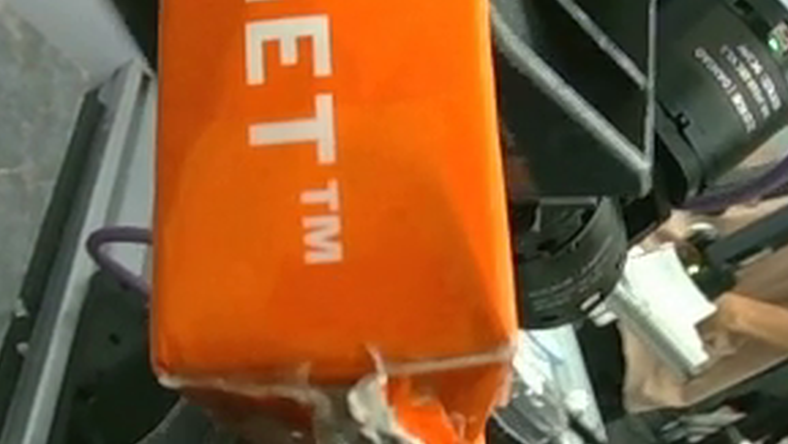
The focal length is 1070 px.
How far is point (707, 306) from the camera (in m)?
1.44
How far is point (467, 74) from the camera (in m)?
0.08
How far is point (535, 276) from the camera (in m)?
0.30
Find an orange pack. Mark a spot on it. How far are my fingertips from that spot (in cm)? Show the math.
Where the fingertips would meet: pixel (337, 368), depth ≈ 14.9 cm
Orange pack: pixel (336, 287), depth ≈ 7.3 cm
Forward = object depth - fingertip depth = 7.3 - 14.9 = -7.6 cm
Right of the fingertips ≈ 0.1 cm
Down from the fingertips ≈ -1.5 cm
Total distance = √(forward² + right² + down²) = √((-7.6)² + 0.1² + (-1.5)²) = 7.7 cm
